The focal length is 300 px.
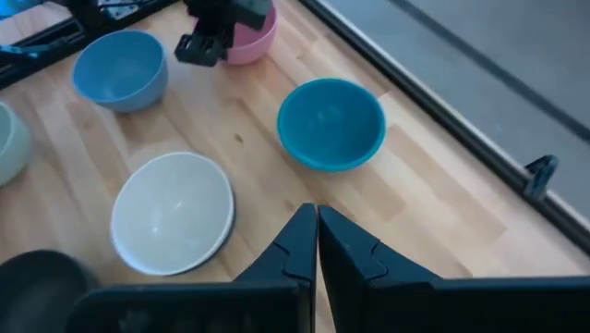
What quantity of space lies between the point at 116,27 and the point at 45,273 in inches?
18.84

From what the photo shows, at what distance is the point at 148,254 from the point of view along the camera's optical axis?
1.181 feet

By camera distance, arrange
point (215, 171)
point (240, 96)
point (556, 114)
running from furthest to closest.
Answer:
point (556, 114)
point (240, 96)
point (215, 171)

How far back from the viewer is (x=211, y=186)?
394 millimetres

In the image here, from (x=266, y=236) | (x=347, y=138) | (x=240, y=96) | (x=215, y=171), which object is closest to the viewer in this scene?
(x=215, y=171)

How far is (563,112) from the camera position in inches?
59.39

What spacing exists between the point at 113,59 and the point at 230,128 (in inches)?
9.64

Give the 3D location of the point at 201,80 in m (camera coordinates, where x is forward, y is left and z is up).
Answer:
(0.551, 0.171, 0.157)

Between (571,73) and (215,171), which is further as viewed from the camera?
(571,73)

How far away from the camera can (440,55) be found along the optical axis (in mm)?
1683

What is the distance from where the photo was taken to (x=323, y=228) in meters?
0.090

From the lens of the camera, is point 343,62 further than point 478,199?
Yes

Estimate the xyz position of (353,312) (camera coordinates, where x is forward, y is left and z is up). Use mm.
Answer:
(70, -14, -34)

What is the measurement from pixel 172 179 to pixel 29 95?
389 mm

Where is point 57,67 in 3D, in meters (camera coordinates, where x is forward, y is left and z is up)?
(0.578, 0.461, 0.191)

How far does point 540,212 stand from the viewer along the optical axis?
0.429 meters

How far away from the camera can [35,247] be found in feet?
1.425

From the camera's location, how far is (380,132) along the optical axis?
0.419 m

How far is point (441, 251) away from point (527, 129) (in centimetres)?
145.2

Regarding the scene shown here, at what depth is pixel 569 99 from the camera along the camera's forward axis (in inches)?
60.54

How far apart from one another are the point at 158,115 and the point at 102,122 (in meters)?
0.097

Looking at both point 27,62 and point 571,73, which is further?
point 571,73

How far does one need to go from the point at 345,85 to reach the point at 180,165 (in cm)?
26.5
